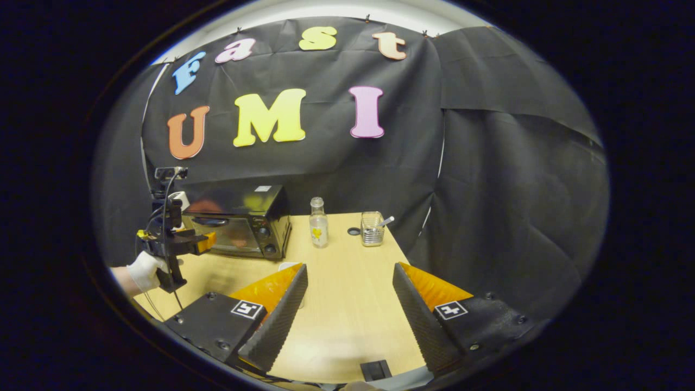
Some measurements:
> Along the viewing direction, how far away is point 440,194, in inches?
33.4
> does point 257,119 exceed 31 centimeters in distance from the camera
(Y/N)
Y.
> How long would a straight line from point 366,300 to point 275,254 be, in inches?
11.5
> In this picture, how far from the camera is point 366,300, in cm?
36.8
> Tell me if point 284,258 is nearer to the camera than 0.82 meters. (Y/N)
Y.
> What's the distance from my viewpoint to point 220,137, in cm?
61.6
